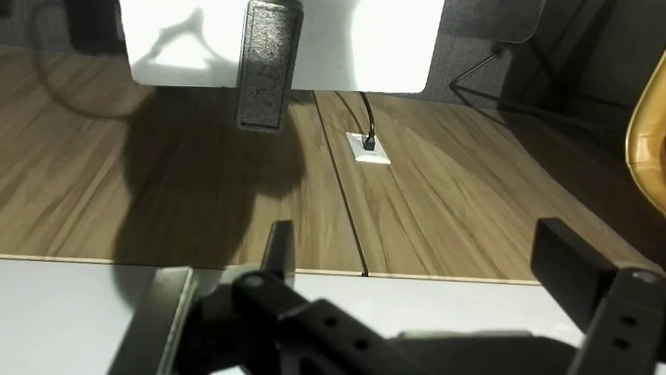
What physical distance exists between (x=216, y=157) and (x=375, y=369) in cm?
87.4

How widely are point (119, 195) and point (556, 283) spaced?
29.61 inches

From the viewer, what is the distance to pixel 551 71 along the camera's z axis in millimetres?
1339

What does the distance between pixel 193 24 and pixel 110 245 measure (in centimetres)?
38.8

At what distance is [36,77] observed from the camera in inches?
44.15

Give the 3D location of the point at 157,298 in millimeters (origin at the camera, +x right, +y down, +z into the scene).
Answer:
(-41, 26, 104)

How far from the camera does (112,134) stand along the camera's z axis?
929 millimetres

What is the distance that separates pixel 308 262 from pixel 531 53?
103.5cm

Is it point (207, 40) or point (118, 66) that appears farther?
point (118, 66)

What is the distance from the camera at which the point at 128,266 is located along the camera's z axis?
24.18 inches

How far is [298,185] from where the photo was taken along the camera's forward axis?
0.857 meters

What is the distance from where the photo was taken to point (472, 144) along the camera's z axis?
111.8 centimetres

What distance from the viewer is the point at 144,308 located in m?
0.102

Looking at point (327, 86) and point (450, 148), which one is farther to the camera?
point (450, 148)

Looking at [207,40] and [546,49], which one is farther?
[546,49]

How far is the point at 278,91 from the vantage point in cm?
43.4

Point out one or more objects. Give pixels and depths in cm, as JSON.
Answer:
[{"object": "dark eraser-like block", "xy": [270, 62], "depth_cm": 42.2}, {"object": "plugged wall socket", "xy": [368, 148], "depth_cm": 101.3}, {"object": "white board", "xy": [395, 51], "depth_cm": 44.9}]

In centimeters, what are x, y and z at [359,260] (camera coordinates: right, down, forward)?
(4.1, 11.4, 68.3)
